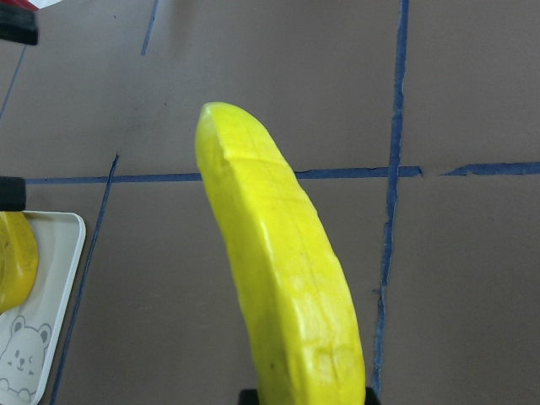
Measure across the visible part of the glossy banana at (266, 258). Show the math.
Actual size ≈ 3.6 cm
Edges: (231, 268), (328, 242)
Size in the image = √((328 − 231)² + (268 − 242)²) = 100 px
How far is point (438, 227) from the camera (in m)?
0.330
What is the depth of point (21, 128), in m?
0.744
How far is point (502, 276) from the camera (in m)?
0.298
